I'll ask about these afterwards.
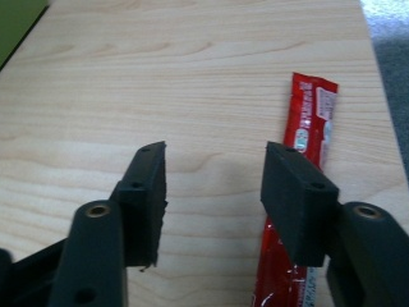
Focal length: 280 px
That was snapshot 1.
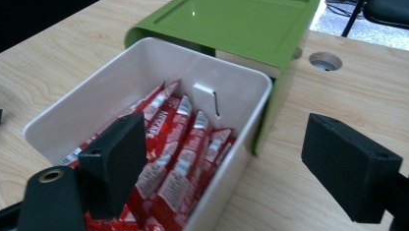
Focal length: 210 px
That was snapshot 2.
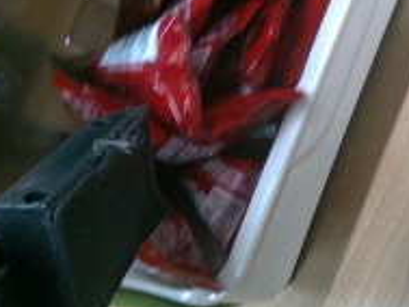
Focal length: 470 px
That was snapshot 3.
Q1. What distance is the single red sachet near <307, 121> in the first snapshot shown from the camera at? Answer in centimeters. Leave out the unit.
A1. 15

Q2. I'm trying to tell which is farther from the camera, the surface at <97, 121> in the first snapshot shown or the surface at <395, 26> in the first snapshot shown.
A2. surface at <395, 26> in the first snapshot shown

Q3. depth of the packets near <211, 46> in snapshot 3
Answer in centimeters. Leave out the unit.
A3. 13

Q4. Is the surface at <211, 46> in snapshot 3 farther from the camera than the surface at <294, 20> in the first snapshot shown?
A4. no

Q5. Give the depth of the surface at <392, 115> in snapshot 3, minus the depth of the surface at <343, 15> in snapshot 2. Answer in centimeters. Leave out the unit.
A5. -139

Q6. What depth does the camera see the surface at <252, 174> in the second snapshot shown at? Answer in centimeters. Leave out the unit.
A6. 23

